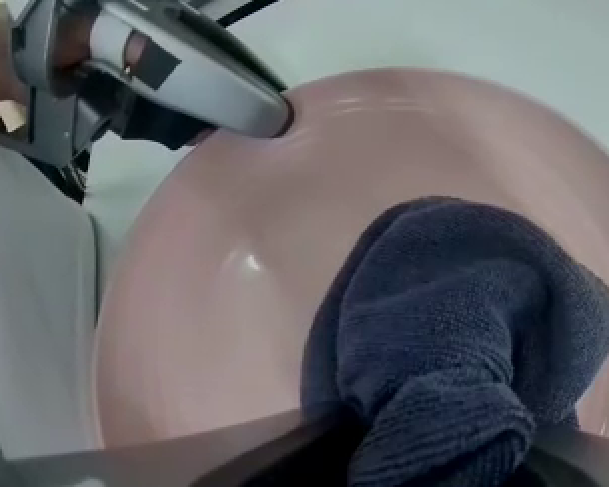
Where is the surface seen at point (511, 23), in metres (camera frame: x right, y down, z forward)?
(0.160, -0.194, 0.183)

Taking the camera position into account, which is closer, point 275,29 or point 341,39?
point 341,39

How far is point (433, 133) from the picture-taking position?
0.457 ft

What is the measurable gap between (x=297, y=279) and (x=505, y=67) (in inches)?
8.02

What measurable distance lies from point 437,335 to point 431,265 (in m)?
0.026

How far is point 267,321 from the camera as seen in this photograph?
6.26 inches

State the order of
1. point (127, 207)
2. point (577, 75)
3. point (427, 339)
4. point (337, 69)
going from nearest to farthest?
point (427, 339), point (577, 75), point (337, 69), point (127, 207)

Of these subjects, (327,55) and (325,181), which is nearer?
(325,181)

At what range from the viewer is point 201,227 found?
18.0 centimetres

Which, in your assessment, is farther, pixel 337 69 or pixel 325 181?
pixel 337 69

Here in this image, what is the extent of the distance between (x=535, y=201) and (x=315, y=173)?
115 millimetres

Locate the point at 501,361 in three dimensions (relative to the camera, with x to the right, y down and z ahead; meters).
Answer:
(0.051, 0.033, 0.066)

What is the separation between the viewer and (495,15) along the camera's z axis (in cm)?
19.3

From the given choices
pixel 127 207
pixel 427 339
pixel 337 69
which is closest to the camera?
pixel 427 339

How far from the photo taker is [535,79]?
0.498 ft

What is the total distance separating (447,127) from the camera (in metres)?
0.134

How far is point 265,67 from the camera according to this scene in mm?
175

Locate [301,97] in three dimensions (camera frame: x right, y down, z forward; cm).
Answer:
(-0.5, -8.1, 16.3)

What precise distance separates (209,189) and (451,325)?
15.0 centimetres

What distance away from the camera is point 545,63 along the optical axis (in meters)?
0.154

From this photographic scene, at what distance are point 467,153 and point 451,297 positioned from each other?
88 mm

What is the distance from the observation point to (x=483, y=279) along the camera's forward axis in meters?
0.080

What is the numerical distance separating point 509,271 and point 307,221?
108 millimetres
